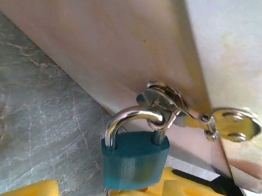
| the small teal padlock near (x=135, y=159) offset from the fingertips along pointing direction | 0.3 inches. |
